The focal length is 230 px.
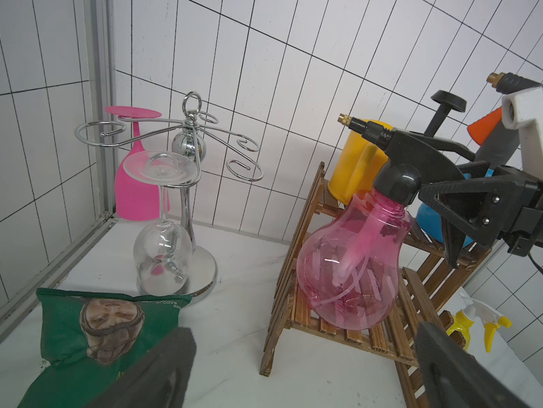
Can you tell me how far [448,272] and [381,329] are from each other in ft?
0.581

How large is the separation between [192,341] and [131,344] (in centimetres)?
29.2

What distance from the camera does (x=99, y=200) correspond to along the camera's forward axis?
22.99 inches

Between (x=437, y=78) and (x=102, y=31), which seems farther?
(x=437, y=78)

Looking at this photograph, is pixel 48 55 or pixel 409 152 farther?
pixel 48 55

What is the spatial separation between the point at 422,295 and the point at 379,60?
44.8 cm

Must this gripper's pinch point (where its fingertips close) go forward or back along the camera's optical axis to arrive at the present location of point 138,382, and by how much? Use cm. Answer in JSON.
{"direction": "back", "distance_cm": 2.5}

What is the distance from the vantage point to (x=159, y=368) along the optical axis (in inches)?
3.04

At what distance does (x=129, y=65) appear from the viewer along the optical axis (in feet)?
1.456

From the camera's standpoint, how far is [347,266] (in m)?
0.272

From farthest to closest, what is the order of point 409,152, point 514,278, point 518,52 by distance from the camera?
point 514,278 > point 518,52 > point 409,152

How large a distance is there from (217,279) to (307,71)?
45.1 cm

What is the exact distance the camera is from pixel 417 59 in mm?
458

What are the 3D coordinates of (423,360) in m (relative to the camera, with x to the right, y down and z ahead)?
(0.058, 0.056, 0.081)

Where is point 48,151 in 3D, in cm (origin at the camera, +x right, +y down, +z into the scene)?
(-38.9, -8.7, 44.9)

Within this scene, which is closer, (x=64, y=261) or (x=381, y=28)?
(x=381, y=28)

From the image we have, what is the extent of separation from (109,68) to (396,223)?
1.750 ft

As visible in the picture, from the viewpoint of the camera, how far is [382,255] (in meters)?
0.259

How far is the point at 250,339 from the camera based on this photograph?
0.424m

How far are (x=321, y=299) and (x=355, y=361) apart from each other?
25.6 centimetres

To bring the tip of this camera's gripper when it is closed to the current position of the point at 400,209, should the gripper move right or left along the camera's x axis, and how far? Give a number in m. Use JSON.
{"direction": "right", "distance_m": 0.135}

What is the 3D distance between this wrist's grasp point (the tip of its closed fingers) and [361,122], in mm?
210

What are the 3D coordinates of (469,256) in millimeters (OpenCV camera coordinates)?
(320, 79, 335)

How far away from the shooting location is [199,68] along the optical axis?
45.0 cm

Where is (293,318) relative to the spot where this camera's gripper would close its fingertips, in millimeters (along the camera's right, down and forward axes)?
(22, 95, 215)

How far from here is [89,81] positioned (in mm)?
453

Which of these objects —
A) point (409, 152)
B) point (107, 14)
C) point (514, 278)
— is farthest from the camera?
point (514, 278)
